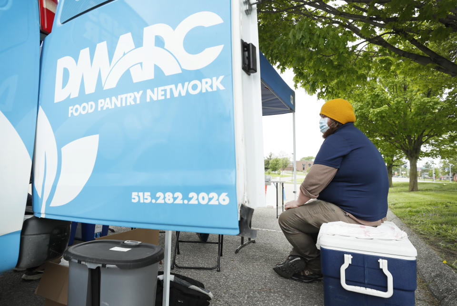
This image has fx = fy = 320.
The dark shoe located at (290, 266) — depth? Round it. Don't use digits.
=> Two hundred forty-one centimetres.
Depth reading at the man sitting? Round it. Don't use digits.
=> Two hundred twenty-eight centimetres.
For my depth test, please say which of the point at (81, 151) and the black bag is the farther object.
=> The black bag.
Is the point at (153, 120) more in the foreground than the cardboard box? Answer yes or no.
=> Yes.
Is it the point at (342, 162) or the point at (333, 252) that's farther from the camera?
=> The point at (342, 162).
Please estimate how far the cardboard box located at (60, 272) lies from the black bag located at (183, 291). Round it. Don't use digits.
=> Sixty-five centimetres.
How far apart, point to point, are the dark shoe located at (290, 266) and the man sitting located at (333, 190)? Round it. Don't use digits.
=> Sixty-seven centimetres.
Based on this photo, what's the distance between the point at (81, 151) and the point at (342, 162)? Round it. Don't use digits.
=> One hundred sixty-four centimetres.
